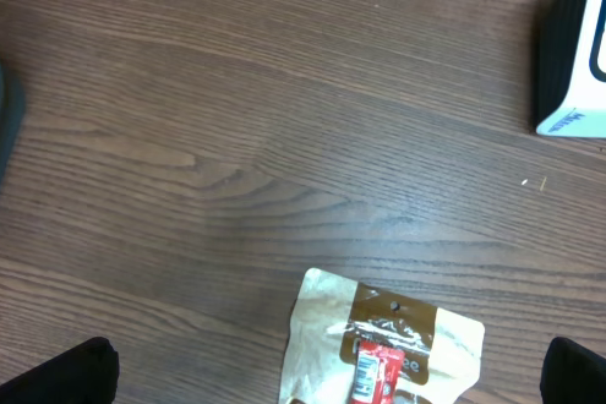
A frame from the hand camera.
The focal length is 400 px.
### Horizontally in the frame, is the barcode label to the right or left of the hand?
right

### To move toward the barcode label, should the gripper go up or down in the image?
down

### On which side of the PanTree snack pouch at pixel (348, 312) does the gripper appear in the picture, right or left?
left

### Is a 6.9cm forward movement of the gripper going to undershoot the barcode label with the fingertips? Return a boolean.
true

